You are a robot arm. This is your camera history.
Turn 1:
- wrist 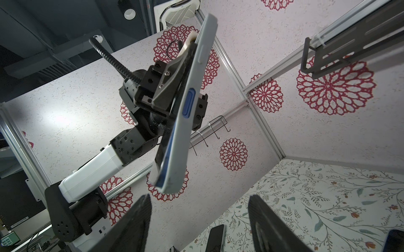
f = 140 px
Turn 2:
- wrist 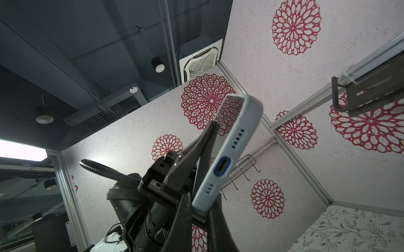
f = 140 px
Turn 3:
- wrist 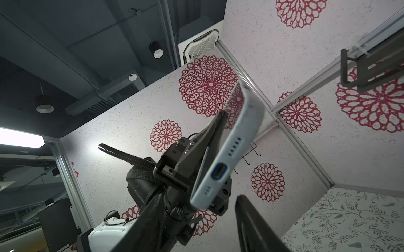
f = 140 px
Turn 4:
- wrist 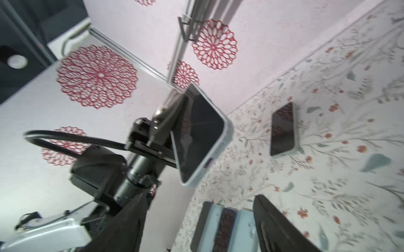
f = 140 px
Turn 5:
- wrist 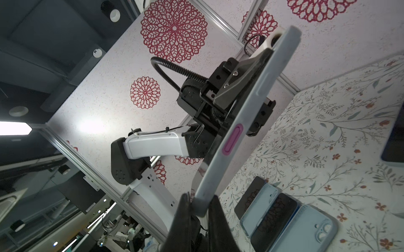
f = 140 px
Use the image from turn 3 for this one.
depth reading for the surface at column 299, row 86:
58.5 centimeters.
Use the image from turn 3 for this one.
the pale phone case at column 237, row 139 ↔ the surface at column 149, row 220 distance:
5.7 centimeters.
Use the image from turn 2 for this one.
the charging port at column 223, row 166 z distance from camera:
7.5 centimeters.
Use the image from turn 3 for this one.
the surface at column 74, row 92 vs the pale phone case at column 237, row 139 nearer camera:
The pale phone case at column 237, row 139.
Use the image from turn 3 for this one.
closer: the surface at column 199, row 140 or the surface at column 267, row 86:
The surface at column 199, row 140.
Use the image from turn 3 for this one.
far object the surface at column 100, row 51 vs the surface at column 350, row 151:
The surface at column 100, row 51.
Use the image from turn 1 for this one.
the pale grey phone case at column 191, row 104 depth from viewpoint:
9.4 centimeters.
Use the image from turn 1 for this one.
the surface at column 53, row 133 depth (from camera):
64.0 centimeters.
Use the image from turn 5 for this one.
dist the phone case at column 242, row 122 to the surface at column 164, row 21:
93.2 centimeters.
